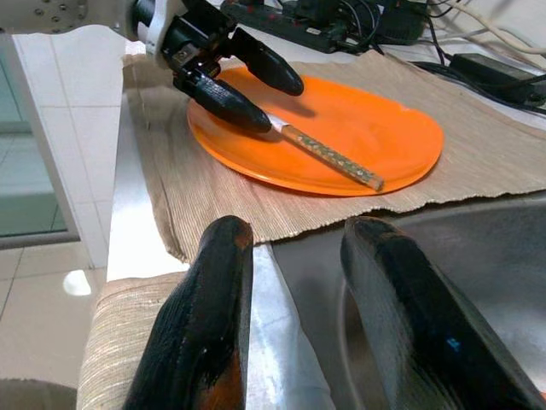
[request] Distance from camera to the spot at x=531, y=49: does it exceed 230mm?
[reply] yes
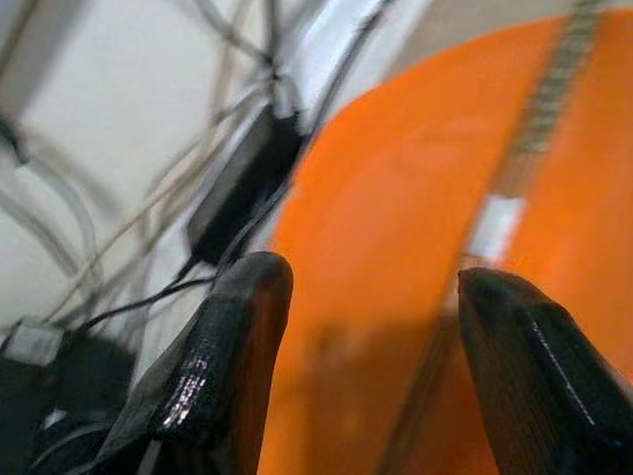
[request] Distance from camera to the spot at x=501, y=323: does it exceed 45mm?
[reply] yes
